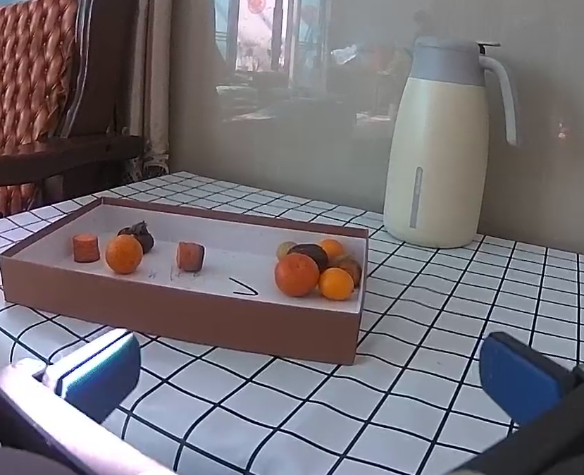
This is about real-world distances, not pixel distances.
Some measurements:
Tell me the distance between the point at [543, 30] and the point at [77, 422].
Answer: 77.3 cm
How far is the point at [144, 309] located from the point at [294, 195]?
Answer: 49.2 cm
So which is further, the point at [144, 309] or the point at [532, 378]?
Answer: the point at [144, 309]
